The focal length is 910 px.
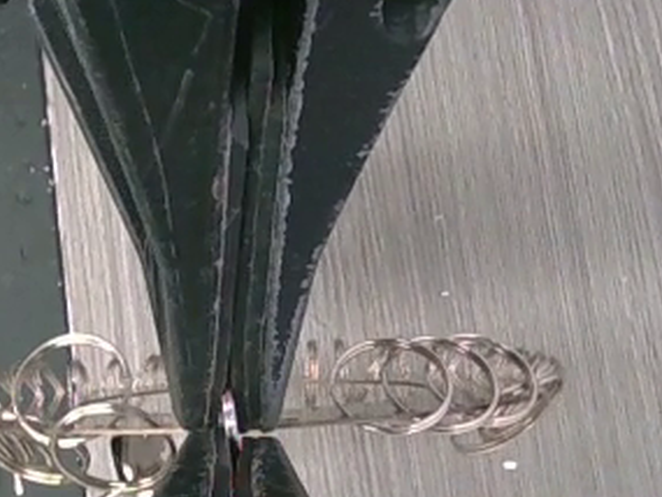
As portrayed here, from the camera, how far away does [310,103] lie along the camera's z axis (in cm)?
10.3

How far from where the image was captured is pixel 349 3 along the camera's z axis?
3.71 inches

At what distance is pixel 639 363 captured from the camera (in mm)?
402

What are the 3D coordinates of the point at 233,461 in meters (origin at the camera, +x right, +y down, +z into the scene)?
(-0.014, 0.030, 0.125)

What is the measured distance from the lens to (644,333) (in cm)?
40.4

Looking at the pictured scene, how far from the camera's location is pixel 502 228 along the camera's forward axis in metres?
0.41

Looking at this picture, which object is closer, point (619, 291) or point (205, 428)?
point (205, 428)

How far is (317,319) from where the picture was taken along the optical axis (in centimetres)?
40.8

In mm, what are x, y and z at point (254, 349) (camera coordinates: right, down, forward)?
(-11, 14, 128)

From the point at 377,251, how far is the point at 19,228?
0.17 m

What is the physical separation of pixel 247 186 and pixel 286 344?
0.03 m

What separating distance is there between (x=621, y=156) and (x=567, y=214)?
0.115 ft

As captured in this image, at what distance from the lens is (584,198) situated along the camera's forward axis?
41.5 centimetres

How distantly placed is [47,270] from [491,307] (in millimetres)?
202

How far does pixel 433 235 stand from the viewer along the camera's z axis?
41.3cm

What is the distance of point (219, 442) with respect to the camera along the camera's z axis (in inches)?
5.15

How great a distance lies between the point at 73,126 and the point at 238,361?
1.061 ft

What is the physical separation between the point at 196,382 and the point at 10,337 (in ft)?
1.02

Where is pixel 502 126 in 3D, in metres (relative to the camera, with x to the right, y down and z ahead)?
(0.076, -0.053, 0.422)
